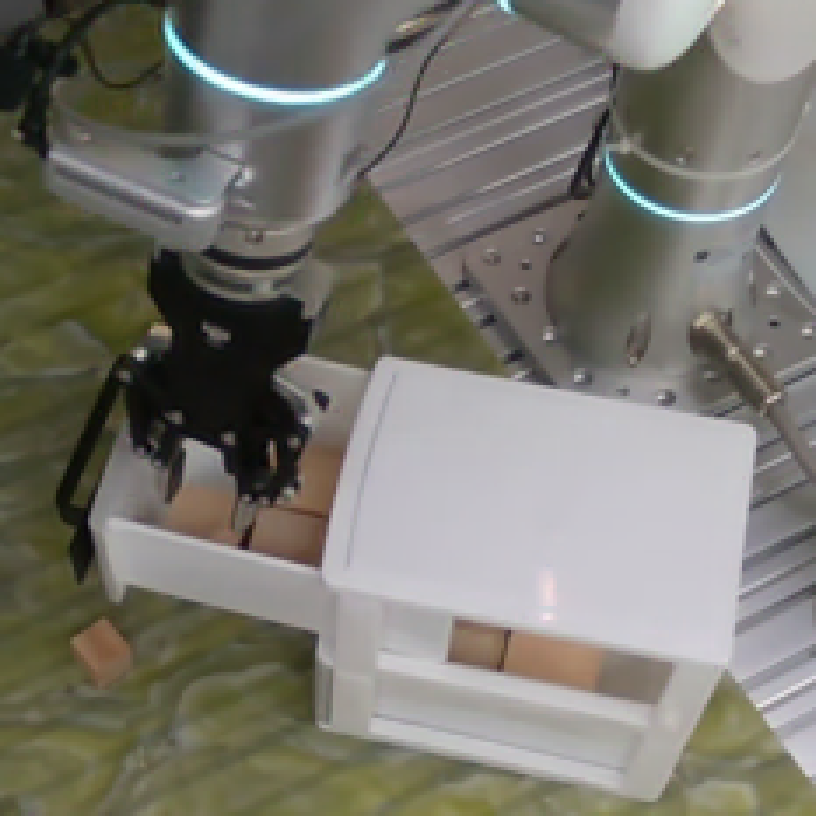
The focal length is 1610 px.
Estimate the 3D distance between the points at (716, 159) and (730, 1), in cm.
13.8
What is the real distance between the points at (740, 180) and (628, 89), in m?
0.10
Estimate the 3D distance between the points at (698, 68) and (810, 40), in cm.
6.8
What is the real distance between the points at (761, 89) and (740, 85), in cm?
1.5
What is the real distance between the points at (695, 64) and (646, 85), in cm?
4.9
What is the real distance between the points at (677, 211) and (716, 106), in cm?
9.7
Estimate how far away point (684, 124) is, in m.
1.05
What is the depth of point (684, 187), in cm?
109.0
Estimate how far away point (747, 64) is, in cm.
99.4
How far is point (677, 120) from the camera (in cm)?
104.8
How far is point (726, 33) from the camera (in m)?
0.97
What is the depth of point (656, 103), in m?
1.05
